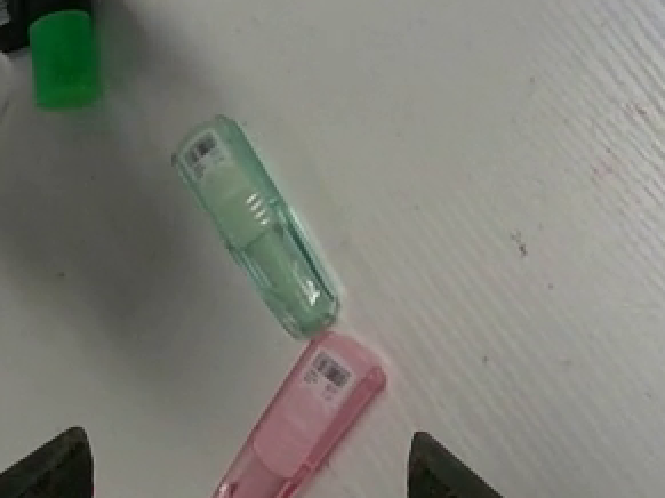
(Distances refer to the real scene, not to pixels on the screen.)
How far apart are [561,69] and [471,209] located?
0.05m

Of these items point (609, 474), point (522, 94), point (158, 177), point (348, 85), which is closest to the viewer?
point (609, 474)

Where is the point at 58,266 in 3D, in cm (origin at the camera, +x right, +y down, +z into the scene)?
(-10.8, 0.7, 34.9)

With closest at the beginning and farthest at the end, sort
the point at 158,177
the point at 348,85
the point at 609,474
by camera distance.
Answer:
the point at 609,474 → the point at 348,85 → the point at 158,177

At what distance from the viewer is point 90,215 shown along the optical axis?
34.7cm

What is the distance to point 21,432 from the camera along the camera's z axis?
344mm

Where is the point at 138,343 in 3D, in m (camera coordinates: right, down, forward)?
(-0.072, 0.035, 0.329)

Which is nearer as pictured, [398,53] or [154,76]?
[398,53]

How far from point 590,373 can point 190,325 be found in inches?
5.48

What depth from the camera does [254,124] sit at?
1.064 ft

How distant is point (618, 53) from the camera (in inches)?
10.98

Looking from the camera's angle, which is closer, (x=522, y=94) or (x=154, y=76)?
(x=522, y=94)

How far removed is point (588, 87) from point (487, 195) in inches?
1.69

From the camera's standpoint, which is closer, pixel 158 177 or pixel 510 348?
pixel 510 348

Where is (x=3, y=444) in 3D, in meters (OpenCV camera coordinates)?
(-0.132, 0.078, 0.346)

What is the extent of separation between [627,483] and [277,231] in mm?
135

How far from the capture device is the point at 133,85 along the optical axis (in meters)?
0.35

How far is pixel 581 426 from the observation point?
264 mm

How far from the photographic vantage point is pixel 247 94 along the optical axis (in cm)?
32.7

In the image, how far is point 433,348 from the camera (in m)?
0.28

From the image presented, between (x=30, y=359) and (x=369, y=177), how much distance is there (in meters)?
0.15

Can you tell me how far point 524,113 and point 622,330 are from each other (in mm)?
74

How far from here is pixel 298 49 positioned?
32.2 cm
